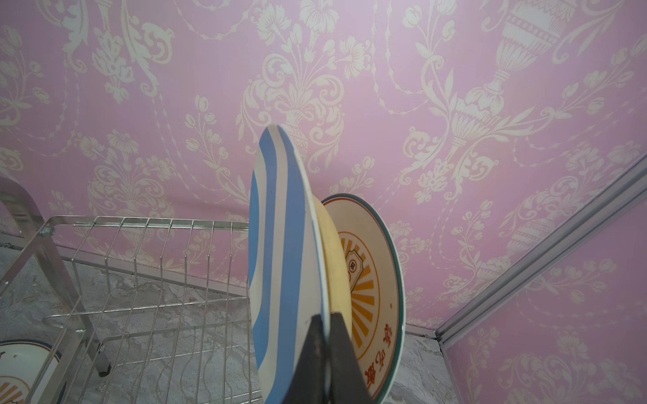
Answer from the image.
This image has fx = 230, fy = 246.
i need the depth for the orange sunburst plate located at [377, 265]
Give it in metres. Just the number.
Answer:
0.203
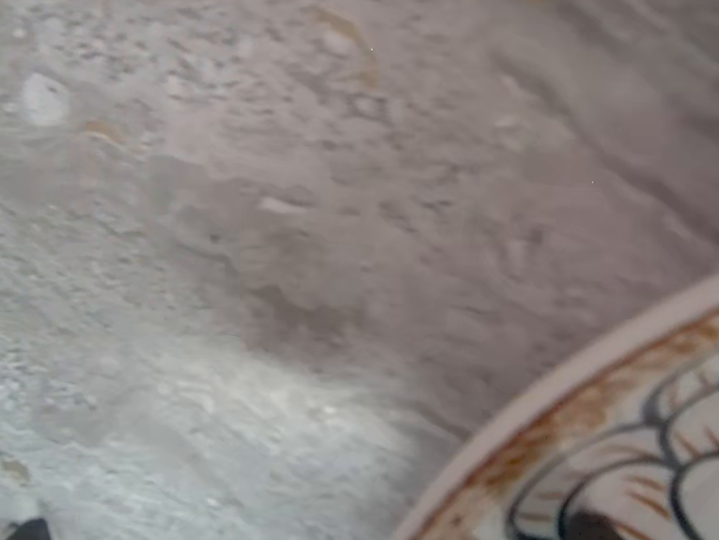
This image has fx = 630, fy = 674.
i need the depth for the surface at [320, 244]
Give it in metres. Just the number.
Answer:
0.115
